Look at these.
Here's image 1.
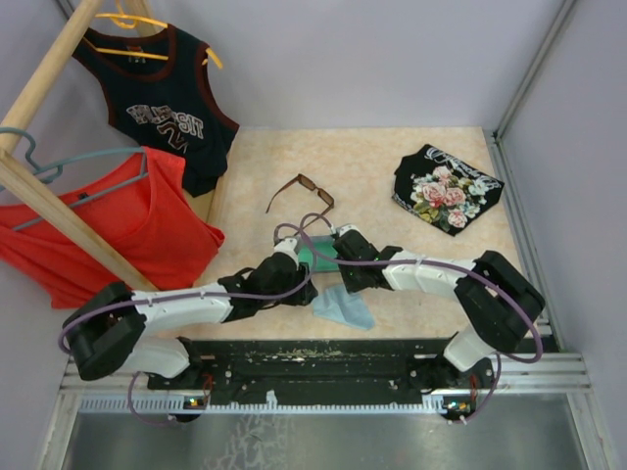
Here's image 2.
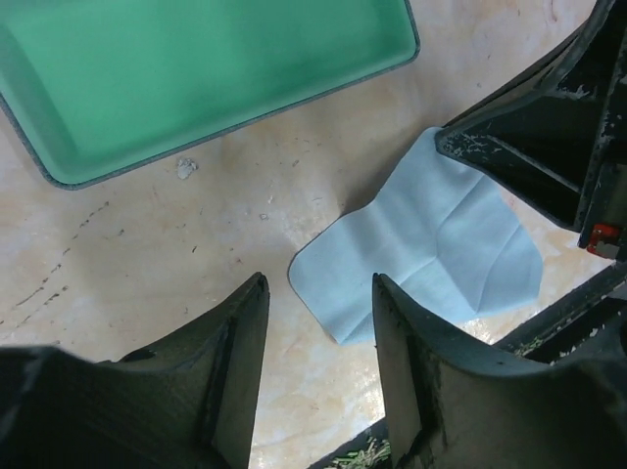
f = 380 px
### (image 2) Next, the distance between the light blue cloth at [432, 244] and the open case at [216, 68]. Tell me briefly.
They're about 5.5 inches apart.

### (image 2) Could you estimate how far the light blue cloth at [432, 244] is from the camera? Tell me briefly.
Around 8.4 inches.

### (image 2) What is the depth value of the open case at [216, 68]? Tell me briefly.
6.1 inches or so.

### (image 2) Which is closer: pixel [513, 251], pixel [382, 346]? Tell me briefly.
That would be pixel [382, 346].

